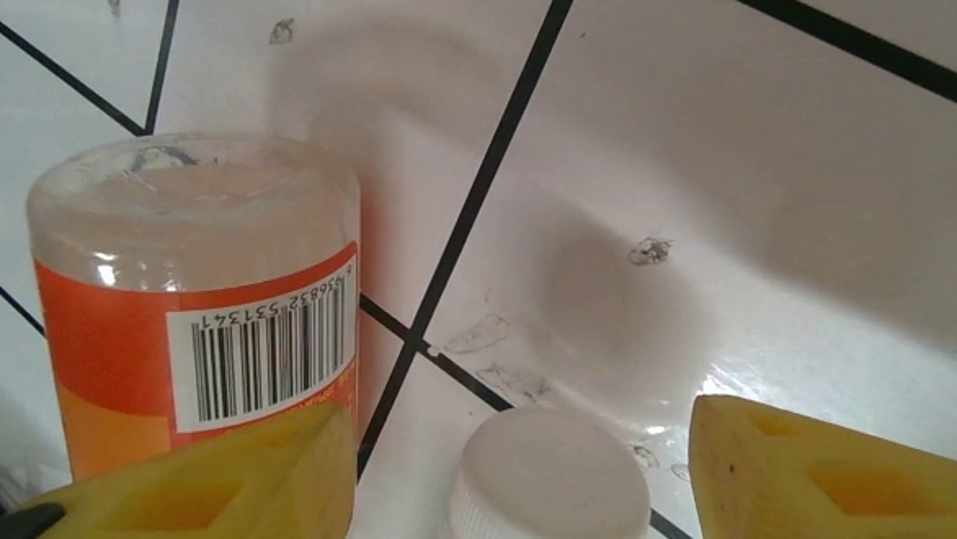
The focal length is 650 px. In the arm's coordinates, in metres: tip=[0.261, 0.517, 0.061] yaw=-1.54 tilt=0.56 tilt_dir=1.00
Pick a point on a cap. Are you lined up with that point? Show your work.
Cap: pixel (549, 498)
Spot straight below the gripper: (613, 333)
Error right in the image ≈ 0.003 m
Error up in the image ≈ -0.012 m
Image right, in the arm's axes = (cos(yaw), sin(yaw)) = (cos(-1.54), sin(-1.54)) = (0.031, -1.000)
Image up, in the arm's axes = (-sin(yaw), cos(yaw)) = (1.000, 0.031)
Move = error right * image right + error up * image up = 0.003 * (0.031, -1.000) + (-0.012) * (1.000, 0.031) = (-0.012, -0.003) m
New position = tip + move = (0.261, 0.517) + (-0.012, -0.003) = (0.249, 0.514) m
Distance to move = sqrt((-0.012)^2 + (-0.003)^2) = 0.012 m
Lined up (within 0.02 m)? 0.012 < 0.02, so yes
